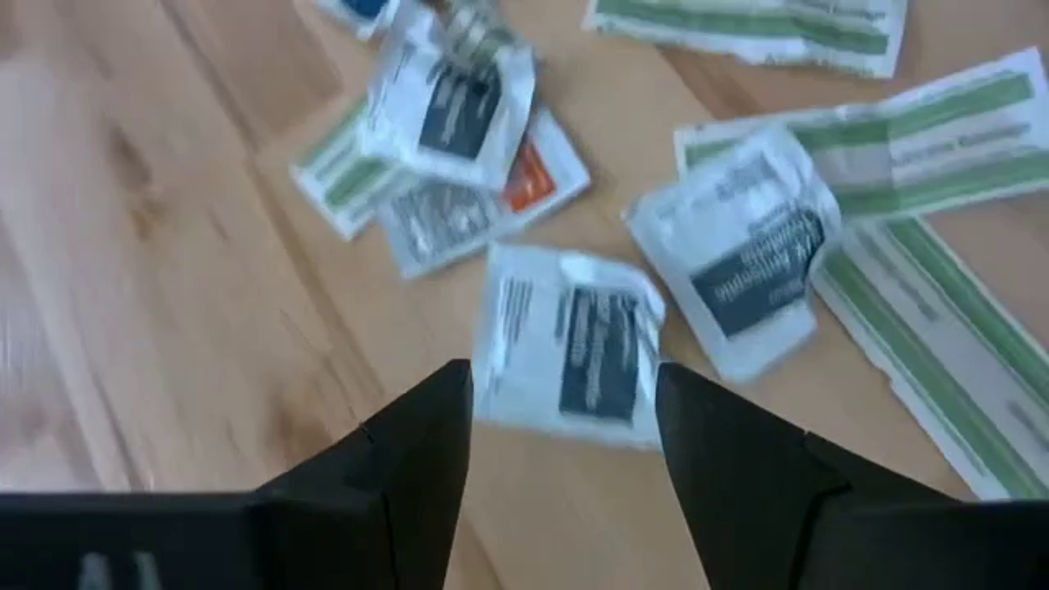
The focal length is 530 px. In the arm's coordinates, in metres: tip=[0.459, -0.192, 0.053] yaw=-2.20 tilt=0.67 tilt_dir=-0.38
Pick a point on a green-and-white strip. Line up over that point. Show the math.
Green-and-white strip: pixel (935, 330)
Going straight down, the gripper lands at: (591, 408)
Offset right in the picture ≈ 0.086 m
Offset up in the picture ≈ 0.017 m
Picture right, in the arm's axes = (cos(yaw), sin(yaw)) = (cos(-2.20), sin(-2.20)) = (-0.589, -0.808)
Picture up, in the arm's axes = (-sin(yaw), cos(yaw)) = (0.808, -0.589)
Move = offset right × picture right + offset up × picture up = 0.086 × (-0.589, -0.808) + 0.017 × (0.808, -0.589) = (-0.037, -0.080) m
Target = tip + move = (0.459, -0.192) + (-0.037, -0.080) = (0.422, -0.272) m
Length of the move = √((-0.037)² + (-0.080)²) = 0.088 m
Lined up before moving (within 0.02 m)? 0.088 ≥ 0.02, so no
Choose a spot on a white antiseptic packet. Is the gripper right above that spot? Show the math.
White antiseptic packet: pixel (566, 343)
Going straight down, the gripper lands at: (591, 408)
Offset right in the picture ≈ -0.007 m
Offset up in the picture ≈ 0.017 m
Picture right, in the arm's axes = (cos(yaw), sin(yaw)) = (cos(-2.20), sin(-2.20)) = (-0.589, -0.808)
Picture up, in the arm's axes = (-sin(yaw), cos(yaw)) = (0.808, -0.589)
Move = offset right × picture right + offset up × picture up = -0.007 × (-0.589, -0.808) + 0.017 × (0.808, -0.589) = (0.018, -0.004) m
Target = tip + move = (0.459, -0.192) + (0.018, -0.004) = (0.477, -0.196) m
Length of the move = √(0.018² + (-0.004)²) = 0.018 m
Lined up (within 0.02 m)? 0.018 < 0.02, so yes
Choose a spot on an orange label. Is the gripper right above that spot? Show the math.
Orange label: pixel (530, 189)
Going straight down, the gripper lands at: (591, 408)
Offset right in the picture ≈ -0.016 m
Offset up in the picture ≈ 0.064 m
Picture right, in the arm's axes = (cos(yaw), sin(yaw)) = (cos(-2.20), sin(-2.20)) = (-0.589, -0.808)
Picture up, in the arm's axes = (-sin(yaw), cos(yaw)) = (0.808, -0.589)
Move = offset right × picture right + offset up × picture up = -0.016 × (-0.589, -0.808) + 0.064 × (0.808, -0.589) = (0.061, -0.025) m
Target = tip + move = (0.459, -0.192) + (0.061, -0.025) = (0.520, -0.217) m
Length of the move = √(0.061² + (-0.025)²) = 0.066 m
Lined up (within 0.02 m)? 0.066 ≥ 0.02, so no
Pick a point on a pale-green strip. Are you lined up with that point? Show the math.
Pale-green strip: pixel (977, 428)
Going straight down, the gripper lands at: (591, 408)
Offset right in the picture ≈ 0.092 m
Offset up in the picture ≈ -0.007 m
Picture right, in the arm's axes = (cos(yaw), sin(yaw)) = (cos(-2.20), sin(-2.20)) = (-0.589, -0.808)
Picture up, in the arm's axes = (-sin(yaw), cos(yaw)) = (0.808, -0.589)
Move = offset right × picture right + offset up × picture up = 0.092 × (-0.589, -0.808) + (-0.007) × (0.808, -0.589) = (-0.060, -0.070) m
Target = tip + move = (0.459, -0.192) + (-0.060, -0.070) = (0.399, -0.262) m
Length of the move = √((-0.060)² + (-0.070)²) = 0.092 m
Lined up (within 0.02 m)? 0.092 ≥ 0.02, so no
